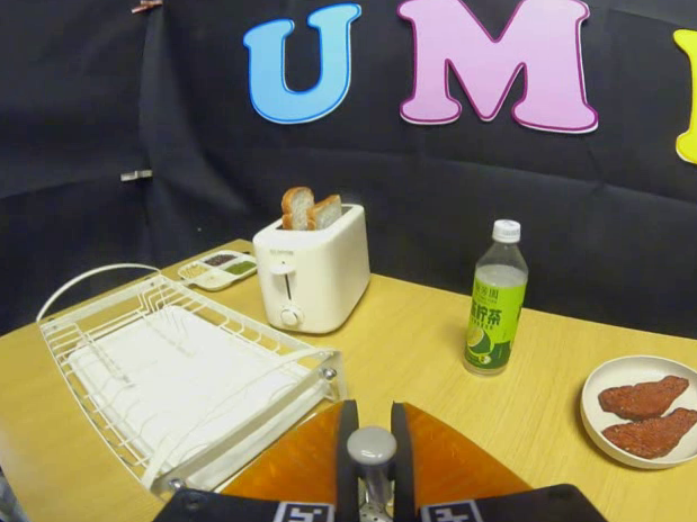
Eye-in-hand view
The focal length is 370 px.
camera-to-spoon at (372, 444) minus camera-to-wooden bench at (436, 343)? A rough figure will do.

-38 centimetres

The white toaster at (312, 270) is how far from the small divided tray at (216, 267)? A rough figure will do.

36 centimetres

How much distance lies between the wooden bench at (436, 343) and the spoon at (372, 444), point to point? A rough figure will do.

40 centimetres

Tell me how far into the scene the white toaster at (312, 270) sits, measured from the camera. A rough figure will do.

47 centimetres

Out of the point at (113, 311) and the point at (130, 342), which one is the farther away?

The point at (113, 311)

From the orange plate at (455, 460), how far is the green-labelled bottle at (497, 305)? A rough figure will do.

29 centimetres

